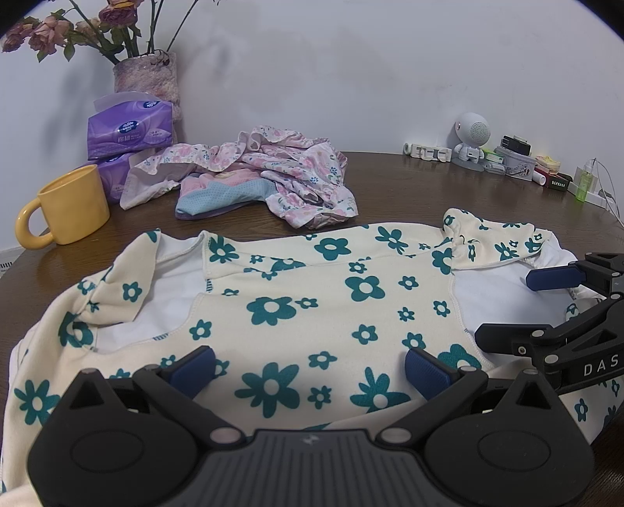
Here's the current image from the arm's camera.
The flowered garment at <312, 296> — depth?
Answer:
19.8 centimeters
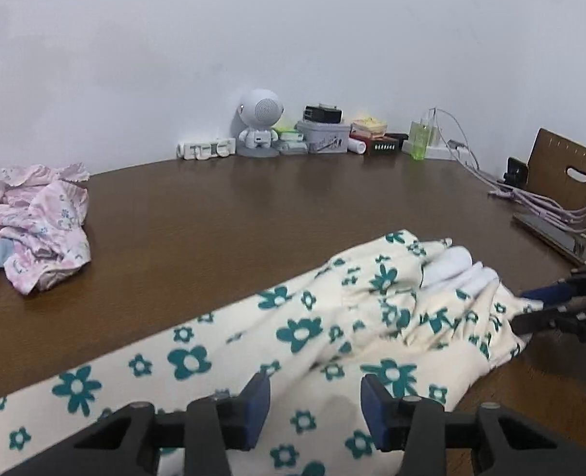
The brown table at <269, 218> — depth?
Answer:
41.4 centimeters
